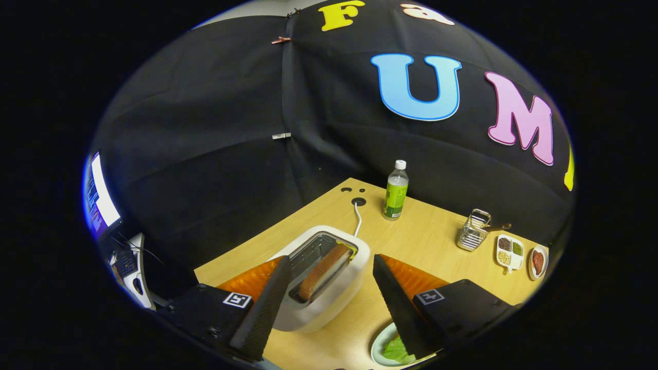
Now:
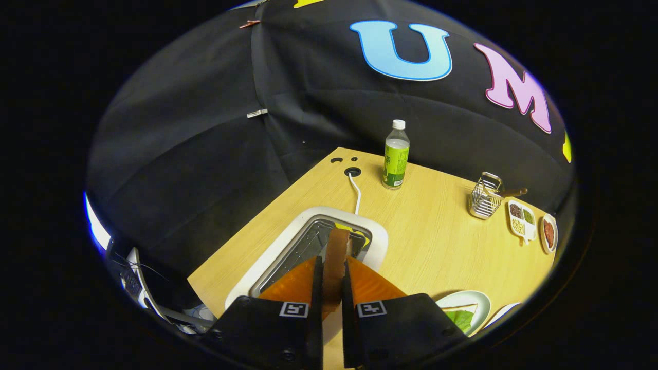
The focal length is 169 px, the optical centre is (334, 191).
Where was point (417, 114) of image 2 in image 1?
[421, 153]
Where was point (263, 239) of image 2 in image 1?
[272, 248]
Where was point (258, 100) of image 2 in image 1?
[284, 123]
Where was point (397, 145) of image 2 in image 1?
[398, 182]
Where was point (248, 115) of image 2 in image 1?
[273, 136]
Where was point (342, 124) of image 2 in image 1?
[355, 156]
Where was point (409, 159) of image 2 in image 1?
[408, 195]
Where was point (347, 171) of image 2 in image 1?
[354, 201]
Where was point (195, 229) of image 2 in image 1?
[208, 231]
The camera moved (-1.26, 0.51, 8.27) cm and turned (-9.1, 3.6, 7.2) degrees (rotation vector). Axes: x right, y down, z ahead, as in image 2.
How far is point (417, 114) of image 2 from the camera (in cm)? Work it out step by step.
Match in image 1: (421, 153)
Lens distortion: too large to triangulate
Estimated depth: about 47.2 cm
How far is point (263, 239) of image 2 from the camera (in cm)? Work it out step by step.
Match in image 1: (272, 248)
Lens distortion: too large to triangulate
Estimated depth: about 37.7 cm
